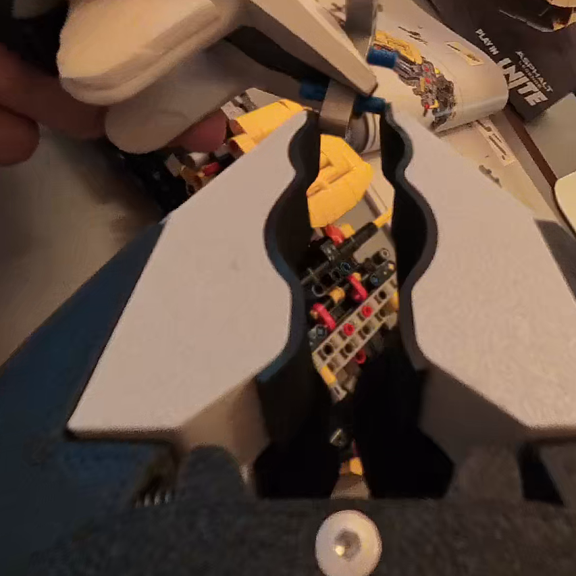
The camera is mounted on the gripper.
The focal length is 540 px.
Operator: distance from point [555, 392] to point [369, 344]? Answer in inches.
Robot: about 8.9 inches
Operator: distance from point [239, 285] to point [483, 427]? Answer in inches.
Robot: about 1.6 inches
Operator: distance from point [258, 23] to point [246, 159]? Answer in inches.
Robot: about 1.9 inches
